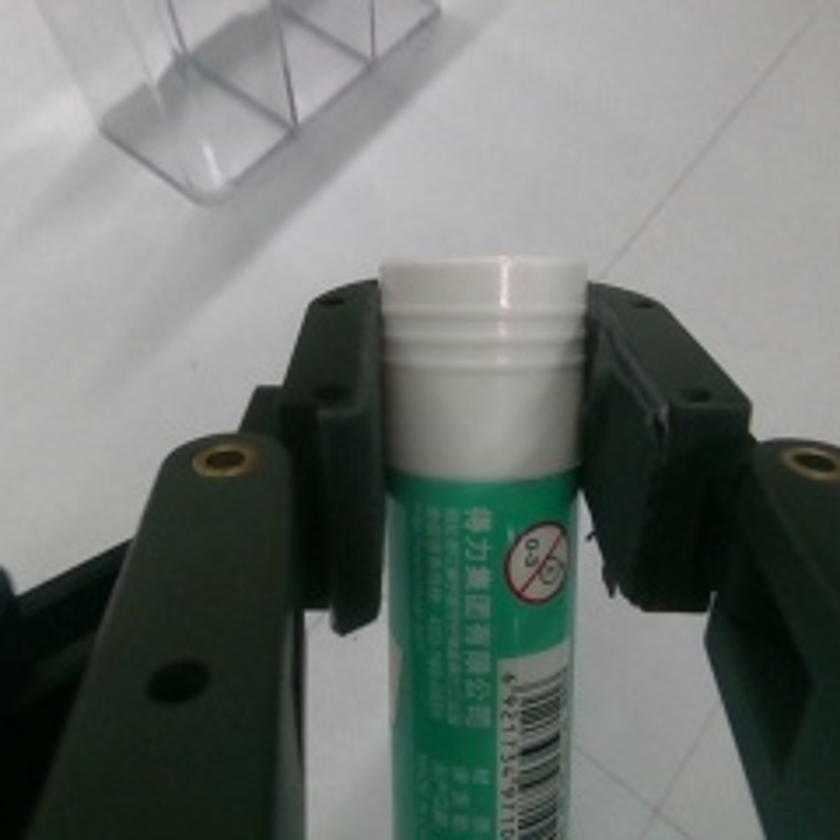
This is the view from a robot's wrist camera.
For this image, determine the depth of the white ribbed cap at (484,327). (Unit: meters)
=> 0.082 m
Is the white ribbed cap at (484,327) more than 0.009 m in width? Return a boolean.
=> True
